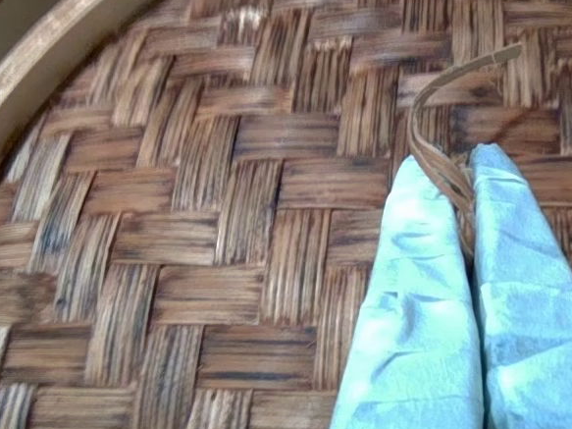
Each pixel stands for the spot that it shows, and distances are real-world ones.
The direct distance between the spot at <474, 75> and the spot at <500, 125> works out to 0.7 inches.
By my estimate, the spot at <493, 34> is 6.3 inches from the camera.
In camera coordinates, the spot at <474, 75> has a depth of 6.2 inches.
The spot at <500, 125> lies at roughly 5.8 inches from the camera.
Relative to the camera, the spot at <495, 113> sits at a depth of 5.9 inches.
